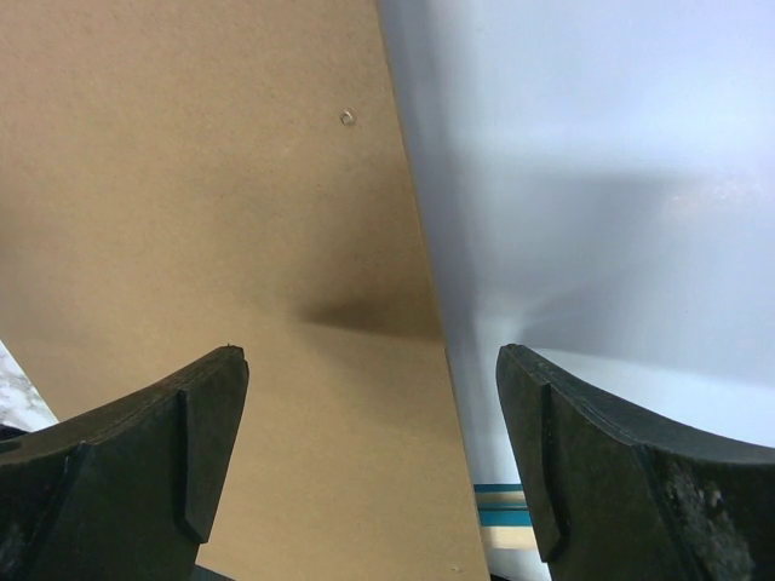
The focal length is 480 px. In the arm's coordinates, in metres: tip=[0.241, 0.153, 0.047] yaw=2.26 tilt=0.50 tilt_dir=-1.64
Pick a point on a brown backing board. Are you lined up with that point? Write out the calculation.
Brown backing board: at (195, 206)
Where the gripper would land: (391, 325)
Offset right in the image ≈ -0.074 m
Offset up in the image ≈ 0.035 m
Image right, in the arm's axes = (cos(yaw), sin(yaw)) = (cos(2.26), sin(2.26)) = (-0.636, 0.772)
Image up, in the arm's axes = (-sin(yaw), cos(yaw)) = (-0.772, -0.636)
Move = offset right × image right + offset up × image up = -0.074 × (-0.636, 0.772) + 0.035 × (-0.772, -0.636) = (0.020, -0.079) m
Goal = tip + move = (0.241, 0.153) + (0.020, -0.079) = (0.261, 0.074) m
Distance to move = √(0.020² + (-0.079)²) = 0.081 m
Lined up (within 0.02 m)? 0.081 ≥ 0.02, so no
